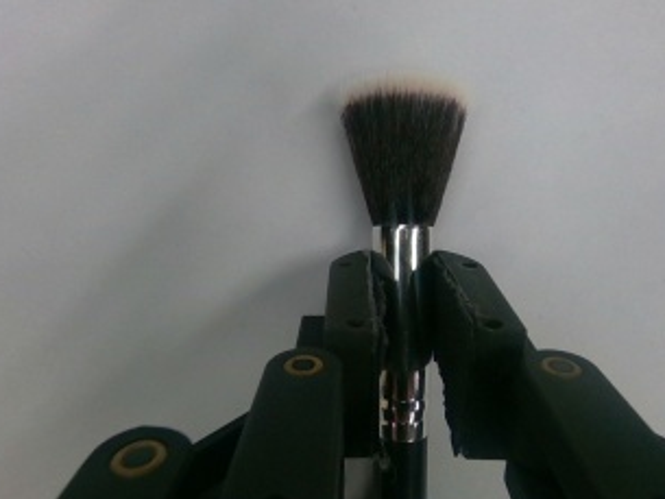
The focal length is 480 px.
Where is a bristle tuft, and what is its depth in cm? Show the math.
Position in the image: (402, 114)
Edge pixels: (352, 153), (454, 153)
Span in pixels = 454 - 352 = 102 px
Real span ≈ 2.0 cm
Depth = focal length * real span / span in pixels = 480 * 2.0 / 102 = 9.4 cm
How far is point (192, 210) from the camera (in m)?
0.117
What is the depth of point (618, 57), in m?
0.126
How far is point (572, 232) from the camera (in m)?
0.125
